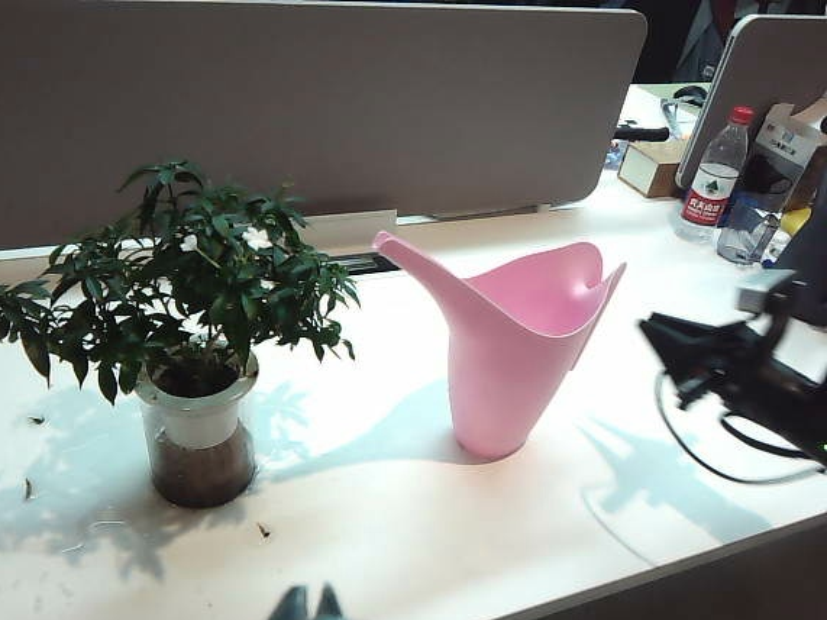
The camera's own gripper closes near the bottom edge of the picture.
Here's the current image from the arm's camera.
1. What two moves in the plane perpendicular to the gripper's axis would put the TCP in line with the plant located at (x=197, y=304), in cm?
left 12.4 centimeters and down 12.5 centimeters
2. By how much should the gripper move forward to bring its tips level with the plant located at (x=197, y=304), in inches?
14.5 inches
